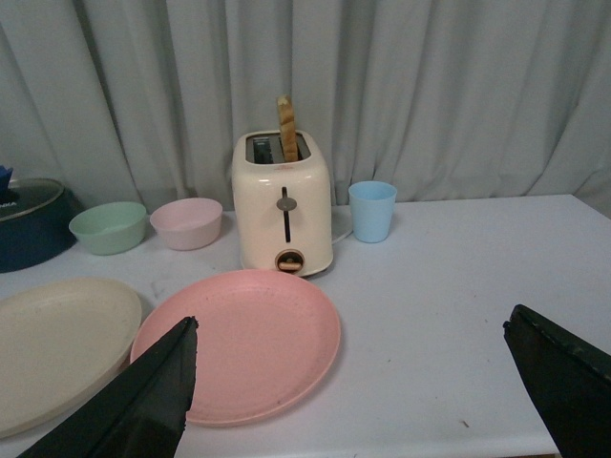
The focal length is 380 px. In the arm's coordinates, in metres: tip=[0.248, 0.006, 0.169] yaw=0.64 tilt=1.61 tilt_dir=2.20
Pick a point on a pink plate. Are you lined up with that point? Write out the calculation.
Pink plate: at (242, 340)
Where the gripper would land, going straight down: below the image
Error right in the image ~ -0.091 m
Error up in the image ~ 0.262 m
Image right, in the arm's axes = (cos(yaw), sin(yaw)) = (cos(0.64), sin(0.64)) = (0.802, 0.597)
Image up, in the arm's axes = (-sin(yaw), cos(yaw)) = (-0.597, 0.802)
Move = error right * image right + error up * image up = -0.091 * (0.802, 0.597) + 0.262 * (-0.597, 0.802) = (-0.229, 0.156) m
New position = tip + move = (0.248, 0.006) + (-0.229, 0.156) = (0.019, 0.162) m
Distance to move = sqrt((-0.229)**2 + 0.156**2) = 0.277 m
Lined up (within 0.02 m)? 0.277 >= 0.02, so no
